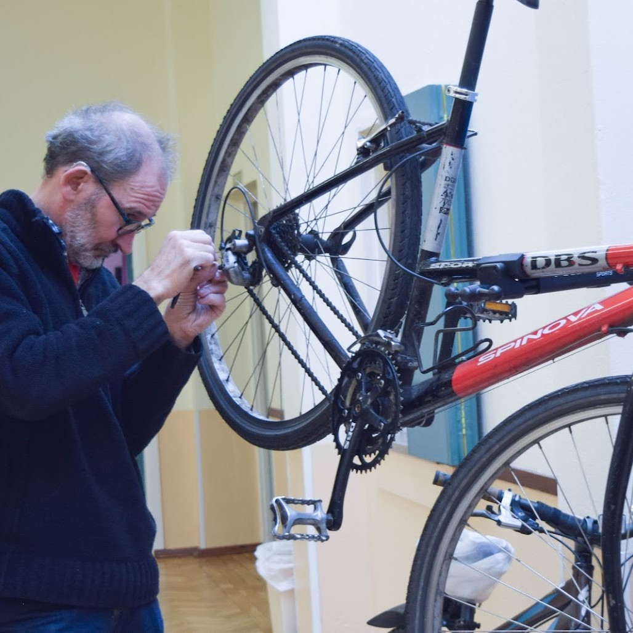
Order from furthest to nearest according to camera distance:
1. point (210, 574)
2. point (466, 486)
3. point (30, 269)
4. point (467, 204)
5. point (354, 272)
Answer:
point (210, 574)
point (354, 272)
point (467, 204)
point (30, 269)
point (466, 486)

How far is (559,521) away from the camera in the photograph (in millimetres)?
1229

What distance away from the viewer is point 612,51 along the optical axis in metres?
1.50

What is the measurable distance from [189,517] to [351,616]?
2420 mm

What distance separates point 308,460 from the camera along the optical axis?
2969mm

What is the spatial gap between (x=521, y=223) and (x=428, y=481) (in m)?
0.79

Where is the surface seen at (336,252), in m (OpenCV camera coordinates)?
(0.03, -0.10, 1.46)

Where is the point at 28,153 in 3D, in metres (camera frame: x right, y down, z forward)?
(-1.56, -0.88, 5.01)

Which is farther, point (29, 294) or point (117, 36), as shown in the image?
point (117, 36)

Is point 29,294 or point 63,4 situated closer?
point 29,294

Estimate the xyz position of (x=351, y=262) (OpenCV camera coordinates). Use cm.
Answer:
(10, -16, 277)

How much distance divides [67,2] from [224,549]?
3.16m

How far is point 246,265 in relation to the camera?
1.48 m

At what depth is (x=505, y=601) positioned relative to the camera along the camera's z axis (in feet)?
6.98

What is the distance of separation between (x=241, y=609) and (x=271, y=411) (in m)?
0.96

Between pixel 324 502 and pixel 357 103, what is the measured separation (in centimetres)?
125

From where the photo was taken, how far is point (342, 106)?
2904mm

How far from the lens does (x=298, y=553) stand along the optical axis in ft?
10.2

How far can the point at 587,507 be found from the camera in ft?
4.93

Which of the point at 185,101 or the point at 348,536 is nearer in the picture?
the point at 348,536

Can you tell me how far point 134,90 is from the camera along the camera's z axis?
16.9 ft

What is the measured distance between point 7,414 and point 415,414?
1.90 feet

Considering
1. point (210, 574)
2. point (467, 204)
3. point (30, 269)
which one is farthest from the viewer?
point (210, 574)
